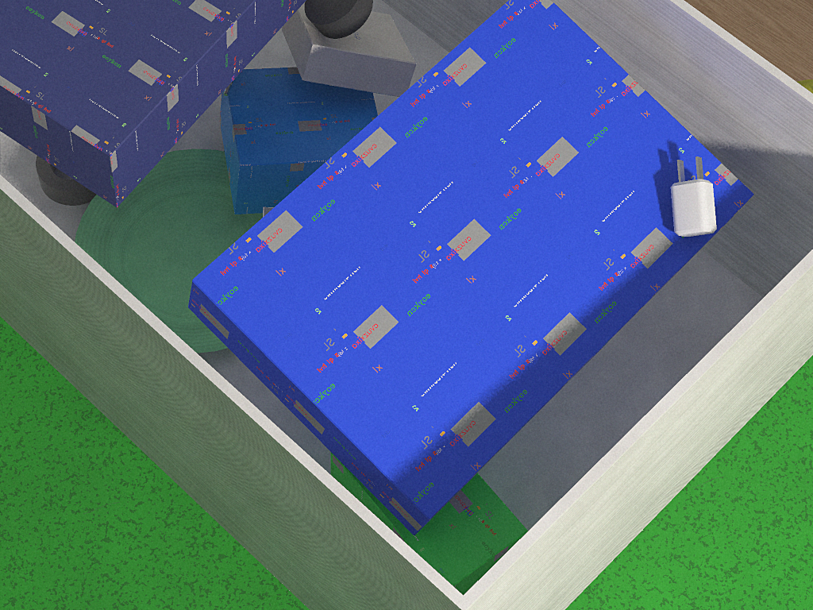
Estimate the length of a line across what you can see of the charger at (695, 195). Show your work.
True size ≈ 2.6 cm
Edges: (672, 198), (713, 194)
Size in pixels = √((713 - 672)² + (198 - 194)²) = 41 px
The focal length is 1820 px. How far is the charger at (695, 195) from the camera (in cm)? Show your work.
Distance from the camera = focal length × true size / size in pixels = 1820 × 2.6 / 41 = 115.4 cm
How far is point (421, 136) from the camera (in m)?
1.149
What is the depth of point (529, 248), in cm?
113.8
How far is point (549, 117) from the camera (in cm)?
116.8
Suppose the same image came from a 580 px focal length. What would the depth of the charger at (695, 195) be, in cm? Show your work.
Distance from the camera = focal length × true size / size in pixels = 580 × 2.6 / 41 = 36.8 cm
